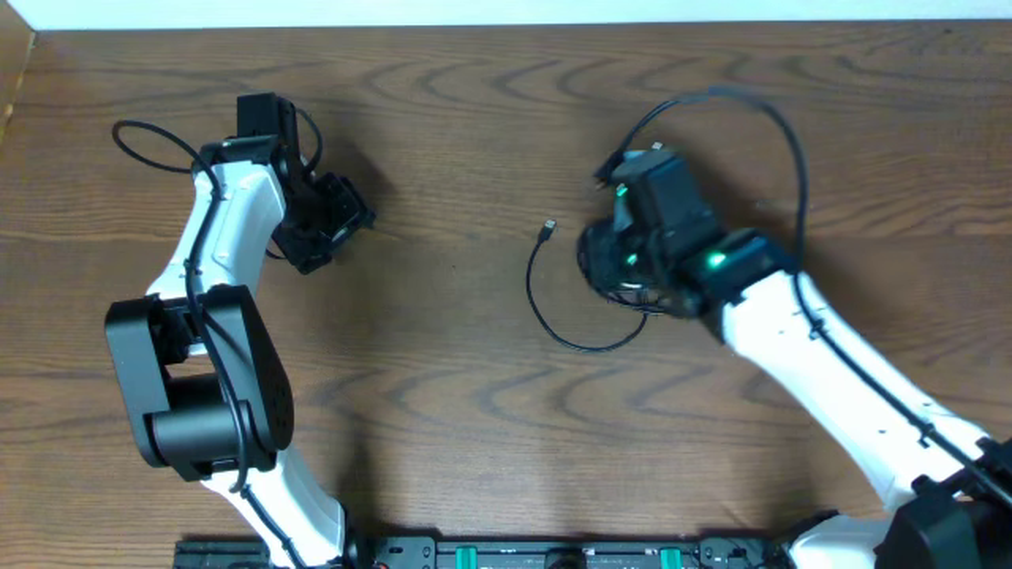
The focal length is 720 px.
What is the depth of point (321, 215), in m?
0.783
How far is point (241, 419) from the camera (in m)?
0.488
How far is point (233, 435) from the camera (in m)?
0.490
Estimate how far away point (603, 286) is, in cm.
71.7
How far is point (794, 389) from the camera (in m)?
0.517
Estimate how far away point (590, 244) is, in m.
0.705
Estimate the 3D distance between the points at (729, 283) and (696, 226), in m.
0.077
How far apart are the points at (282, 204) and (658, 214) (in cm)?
33.0
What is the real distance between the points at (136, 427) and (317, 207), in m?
0.341
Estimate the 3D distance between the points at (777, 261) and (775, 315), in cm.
5.0
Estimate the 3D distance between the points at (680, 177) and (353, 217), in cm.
38.3
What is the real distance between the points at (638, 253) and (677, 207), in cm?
9.2
